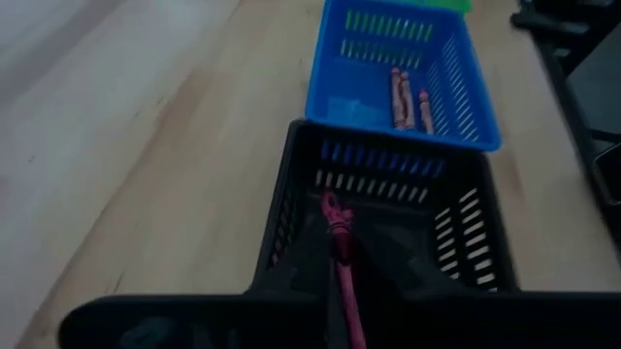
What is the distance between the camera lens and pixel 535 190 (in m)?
0.239

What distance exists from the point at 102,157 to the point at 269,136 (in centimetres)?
11.5

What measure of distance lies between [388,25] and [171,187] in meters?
0.221

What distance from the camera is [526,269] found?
0.201 metres

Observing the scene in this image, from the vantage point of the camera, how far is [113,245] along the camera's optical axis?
18.2cm

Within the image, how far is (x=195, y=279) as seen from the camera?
176mm

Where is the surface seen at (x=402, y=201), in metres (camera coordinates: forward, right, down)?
(0.210, 0.060, 0.016)

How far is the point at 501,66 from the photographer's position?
1.068ft

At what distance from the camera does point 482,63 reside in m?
0.324

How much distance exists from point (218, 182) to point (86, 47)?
0.190 m

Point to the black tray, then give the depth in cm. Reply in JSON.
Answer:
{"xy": [456, 207], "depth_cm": 18.7}

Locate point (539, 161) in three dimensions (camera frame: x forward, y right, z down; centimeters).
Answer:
(25.6, 18.6, -1.3)

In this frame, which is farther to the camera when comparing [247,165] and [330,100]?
[330,100]

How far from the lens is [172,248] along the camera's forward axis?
0.606 feet

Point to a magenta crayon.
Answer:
(342,254)

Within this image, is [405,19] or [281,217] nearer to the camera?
[281,217]

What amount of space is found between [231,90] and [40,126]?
0.452 feet

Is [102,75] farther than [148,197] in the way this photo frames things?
Yes

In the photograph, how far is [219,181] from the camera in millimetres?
213
